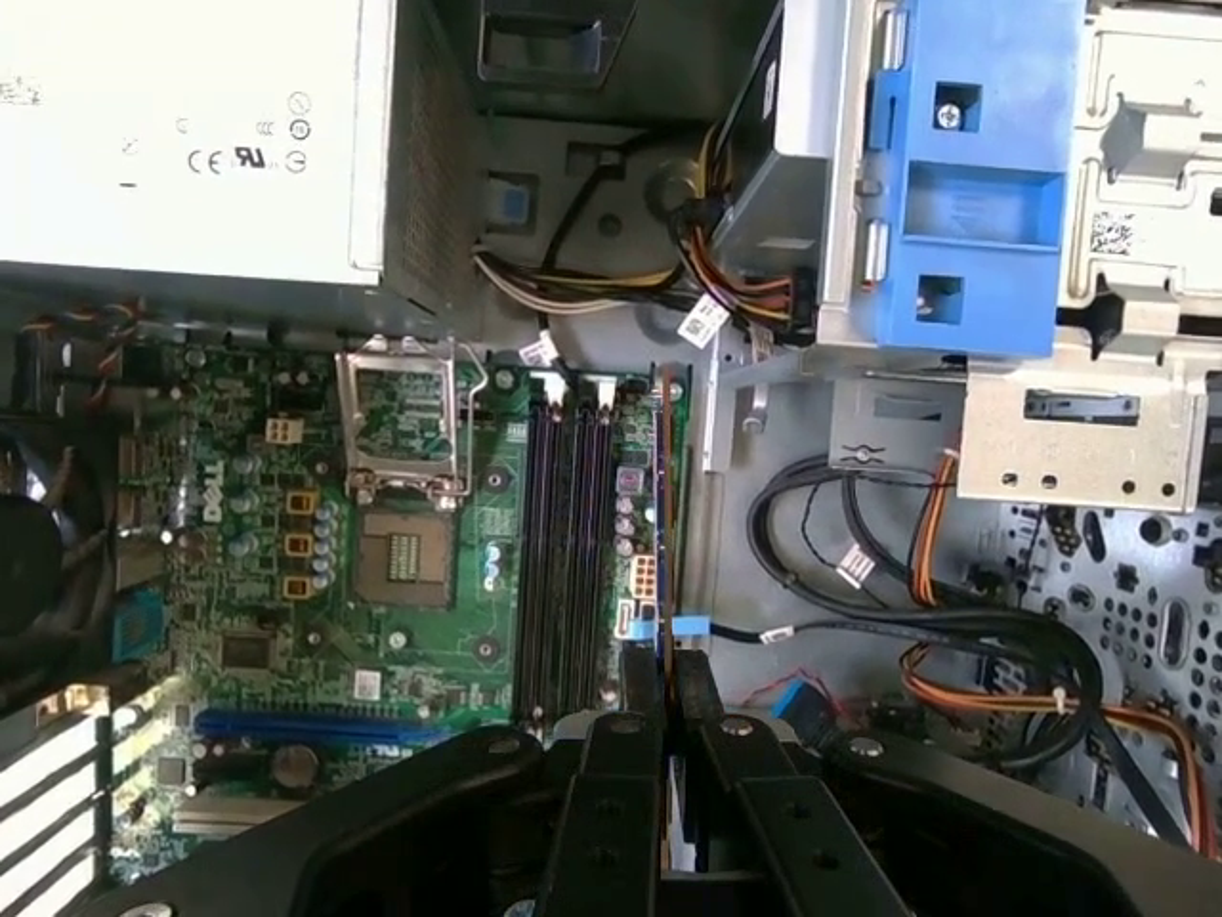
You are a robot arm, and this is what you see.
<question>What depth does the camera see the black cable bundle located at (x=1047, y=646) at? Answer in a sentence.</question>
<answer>The camera depth at the black cable bundle located at (x=1047, y=646) is 0.286 m.</answer>
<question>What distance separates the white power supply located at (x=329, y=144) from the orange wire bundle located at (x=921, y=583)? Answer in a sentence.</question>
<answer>Measured in 3D, the distance from the white power supply located at (x=329, y=144) to the orange wire bundle located at (x=921, y=583) is 0.259 m.</answer>
